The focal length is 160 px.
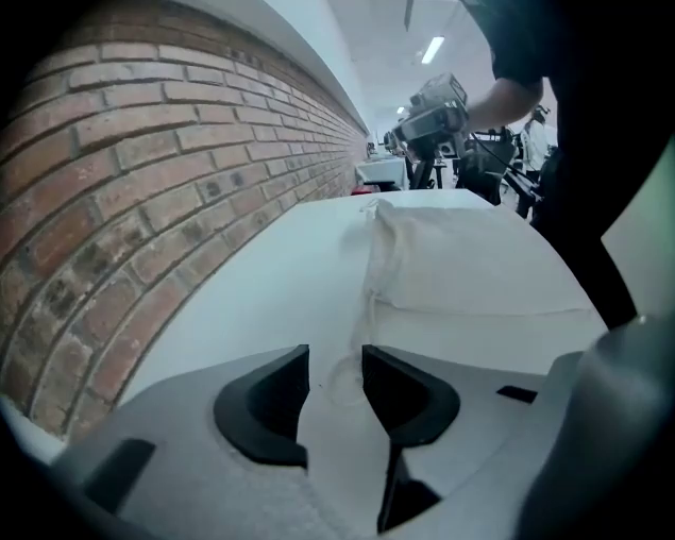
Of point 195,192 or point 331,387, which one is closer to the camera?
point 331,387

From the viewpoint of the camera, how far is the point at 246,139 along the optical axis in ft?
1.054

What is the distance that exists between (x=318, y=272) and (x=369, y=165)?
1.859m

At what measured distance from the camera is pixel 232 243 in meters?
0.323

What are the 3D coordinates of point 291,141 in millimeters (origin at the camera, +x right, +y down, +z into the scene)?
(-181, -508, 519)

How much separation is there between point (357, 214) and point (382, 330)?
29.1 centimetres

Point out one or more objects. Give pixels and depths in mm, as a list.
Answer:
- bag (466, 270): 156 mm

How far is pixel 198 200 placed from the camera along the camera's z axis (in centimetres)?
23.6

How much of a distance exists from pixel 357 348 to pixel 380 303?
0.050m

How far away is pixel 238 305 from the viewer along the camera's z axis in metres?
0.196

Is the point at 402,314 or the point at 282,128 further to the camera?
the point at 282,128

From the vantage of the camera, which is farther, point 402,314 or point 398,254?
point 398,254

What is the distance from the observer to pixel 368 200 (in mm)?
436

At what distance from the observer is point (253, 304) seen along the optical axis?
0.192 meters

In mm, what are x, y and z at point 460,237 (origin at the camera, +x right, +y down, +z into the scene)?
(186, -48, 205)

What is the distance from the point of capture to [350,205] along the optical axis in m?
0.422

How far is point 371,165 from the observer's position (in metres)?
1.584

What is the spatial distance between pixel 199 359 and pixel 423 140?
45.7cm
